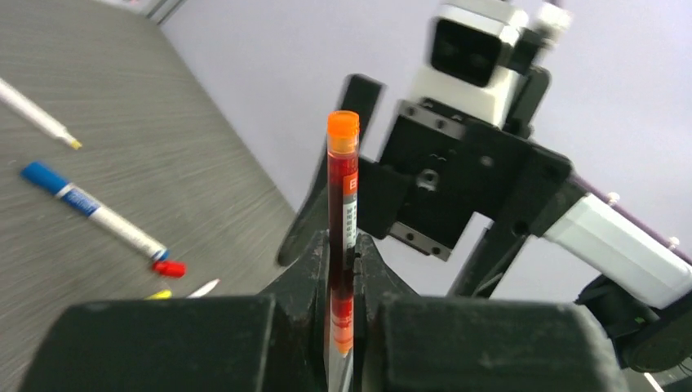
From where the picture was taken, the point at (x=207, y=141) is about 59.5 cm away.
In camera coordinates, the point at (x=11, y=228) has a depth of 27.4 cm.
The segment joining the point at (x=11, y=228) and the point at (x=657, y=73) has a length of 88.1 cm.
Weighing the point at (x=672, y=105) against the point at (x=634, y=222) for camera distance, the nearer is the point at (x=634, y=222).
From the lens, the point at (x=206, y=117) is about 64.4 cm away.
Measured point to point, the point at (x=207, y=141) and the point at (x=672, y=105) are 79.3 cm apart.
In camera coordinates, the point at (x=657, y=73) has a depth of 58.9 cm.
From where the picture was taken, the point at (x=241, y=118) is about 72.3 cm away.
